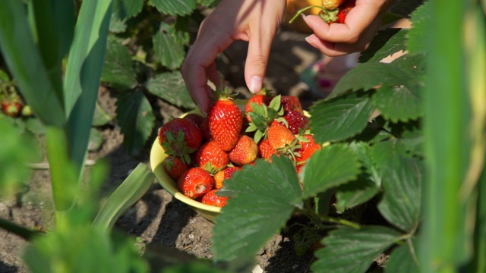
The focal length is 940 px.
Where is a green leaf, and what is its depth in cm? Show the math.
Location: (255, 207)
Endpoints: (216, 260), (289, 160)
Size in pixels = √((289 - 216)² + (260 - 160)²) = 124 px
Physical size ≈ 9.8 cm
Distance = focal length · physical size / size in pixels = 940 · 9.8 / 124 = 74.3 cm
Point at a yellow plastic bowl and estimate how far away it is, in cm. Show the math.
Location: (172, 183)
Endpoints: (150, 149), (211, 221)
Size in pixels = √((211 - 150)² + (221 - 149)²) = 94 px
Physical size ≈ 9.5 cm
Distance = focal length · physical size / size in pixels = 940 · 9.5 / 94 = 95.0 cm
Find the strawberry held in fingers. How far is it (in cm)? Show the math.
Location: (225, 120)
Endpoints: (223, 88), (226, 151)
Size in pixels = √((226 - 223)² + (151 - 88)²) = 63 px
Physical size ≈ 6.4 cm
Distance = focal length · physical size / size in pixels = 940 · 6.4 / 63 = 95.5 cm
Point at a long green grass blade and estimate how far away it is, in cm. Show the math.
Location: (124, 196)
Endpoints: (97, 226), (149, 169)
Size in pixels = √((149 - 97)² + (226 - 169)²) = 77 px
Physical size ≈ 7.1 cm
Distance = focal length · physical size / size in pixels = 940 · 7.1 / 77 = 86.7 cm
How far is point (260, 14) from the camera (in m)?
0.976
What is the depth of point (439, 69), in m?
0.559
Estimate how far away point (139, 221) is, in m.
1.008
